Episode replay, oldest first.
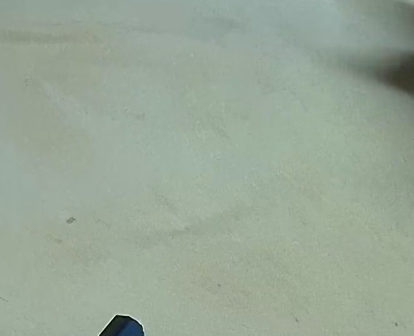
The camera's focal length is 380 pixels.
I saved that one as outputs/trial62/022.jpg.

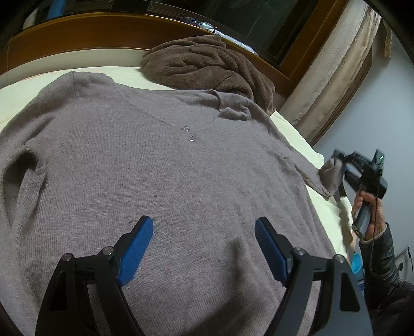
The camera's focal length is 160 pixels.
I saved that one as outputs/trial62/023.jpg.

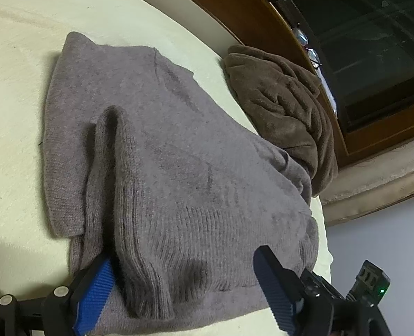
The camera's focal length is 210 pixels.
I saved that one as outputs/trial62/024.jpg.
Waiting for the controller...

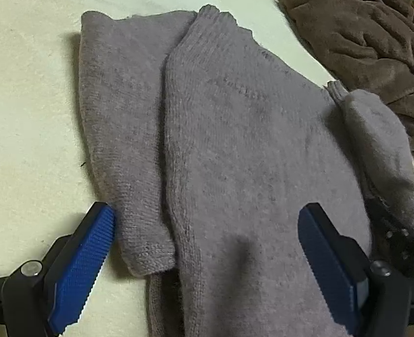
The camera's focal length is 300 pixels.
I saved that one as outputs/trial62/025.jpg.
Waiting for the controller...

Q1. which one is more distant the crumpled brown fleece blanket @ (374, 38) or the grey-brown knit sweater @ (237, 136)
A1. I think the crumpled brown fleece blanket.

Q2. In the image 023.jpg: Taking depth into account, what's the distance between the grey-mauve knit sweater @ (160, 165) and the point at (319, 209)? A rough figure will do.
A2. About 29 cm, straight-line.

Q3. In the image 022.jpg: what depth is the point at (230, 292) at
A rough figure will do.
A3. Its depth is about 11 cm.

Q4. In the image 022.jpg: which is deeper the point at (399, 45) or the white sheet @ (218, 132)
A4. The point at (399, 45) is further.

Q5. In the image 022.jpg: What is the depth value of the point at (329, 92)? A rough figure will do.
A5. Roughly 16 cm.

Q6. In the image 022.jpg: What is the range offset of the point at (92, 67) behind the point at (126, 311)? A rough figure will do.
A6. Around 7 cm, I think.

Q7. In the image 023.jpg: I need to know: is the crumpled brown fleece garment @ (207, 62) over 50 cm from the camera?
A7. no

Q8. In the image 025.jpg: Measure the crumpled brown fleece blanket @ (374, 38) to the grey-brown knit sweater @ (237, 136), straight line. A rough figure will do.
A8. It comes to 29 cm.

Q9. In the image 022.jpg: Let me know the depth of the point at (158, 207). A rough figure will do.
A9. That's 13 cm.

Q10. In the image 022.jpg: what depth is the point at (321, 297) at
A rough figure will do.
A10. About 11 cm from the camera.

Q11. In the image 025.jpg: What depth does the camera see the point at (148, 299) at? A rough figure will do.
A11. Around 12 cm.

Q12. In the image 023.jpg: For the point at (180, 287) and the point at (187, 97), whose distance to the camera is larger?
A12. Probably the point at (187, 97).

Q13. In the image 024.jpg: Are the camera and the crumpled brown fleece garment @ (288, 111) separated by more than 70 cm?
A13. no

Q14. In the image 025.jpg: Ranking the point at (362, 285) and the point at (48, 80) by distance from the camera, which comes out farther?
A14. I think the point at (48, 80).

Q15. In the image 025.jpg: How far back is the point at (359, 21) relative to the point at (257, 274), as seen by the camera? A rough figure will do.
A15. By about 18 cm.

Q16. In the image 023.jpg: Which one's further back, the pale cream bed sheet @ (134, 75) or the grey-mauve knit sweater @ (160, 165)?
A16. That's the pale cream bed sheet.

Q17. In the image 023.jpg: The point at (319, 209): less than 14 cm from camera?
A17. no

